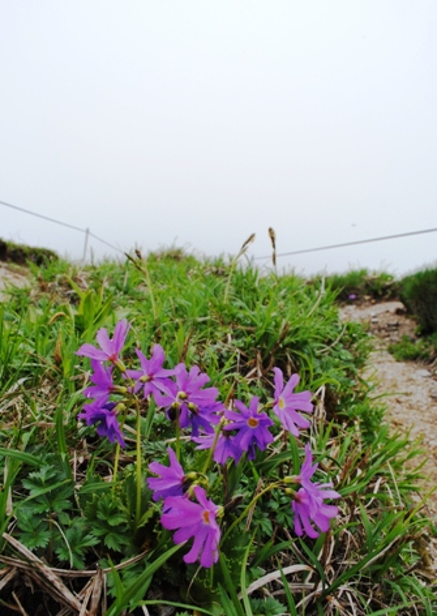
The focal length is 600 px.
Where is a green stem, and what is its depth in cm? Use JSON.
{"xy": [138, 463], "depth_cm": 30.0}
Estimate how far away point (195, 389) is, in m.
0.301
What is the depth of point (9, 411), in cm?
42.3
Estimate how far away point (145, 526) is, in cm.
32.5
